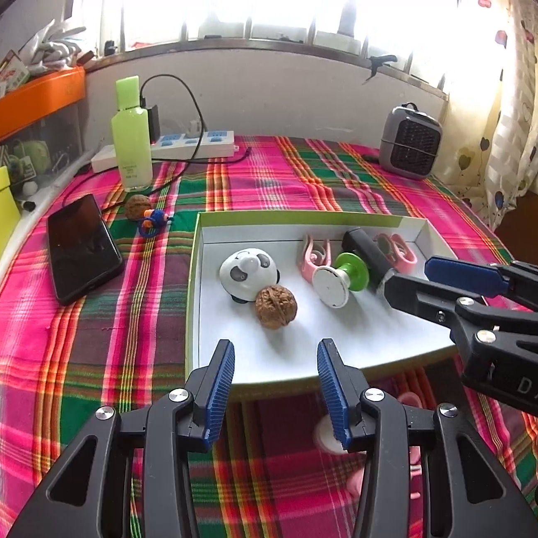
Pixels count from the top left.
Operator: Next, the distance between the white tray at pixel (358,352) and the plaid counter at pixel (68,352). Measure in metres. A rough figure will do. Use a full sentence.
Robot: Between the white tray and the plaid counter, the distance is 0.22 m.
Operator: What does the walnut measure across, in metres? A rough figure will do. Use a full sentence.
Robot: The walnut has a width of 0.03 m.
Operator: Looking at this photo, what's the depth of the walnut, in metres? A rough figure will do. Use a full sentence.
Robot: The camera is separated from the walnut by 0.16 m.
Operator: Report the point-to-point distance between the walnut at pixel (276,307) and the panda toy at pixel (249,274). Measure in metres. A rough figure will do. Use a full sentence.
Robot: The segment joining the walnut and the panda toy has a length of 0.04 m.
